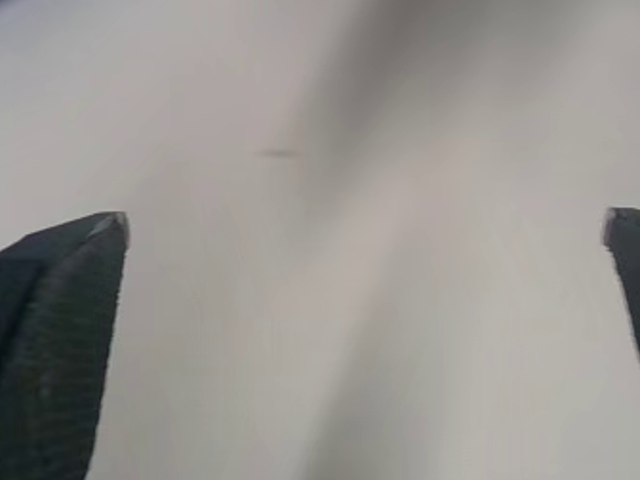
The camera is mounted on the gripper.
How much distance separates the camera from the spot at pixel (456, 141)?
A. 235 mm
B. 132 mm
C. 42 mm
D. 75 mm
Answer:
A
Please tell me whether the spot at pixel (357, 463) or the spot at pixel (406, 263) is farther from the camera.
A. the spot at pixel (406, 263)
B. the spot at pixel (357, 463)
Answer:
A
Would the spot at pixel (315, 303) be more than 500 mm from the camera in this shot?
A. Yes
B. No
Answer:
B
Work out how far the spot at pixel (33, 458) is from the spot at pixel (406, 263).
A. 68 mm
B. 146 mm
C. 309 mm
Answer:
B
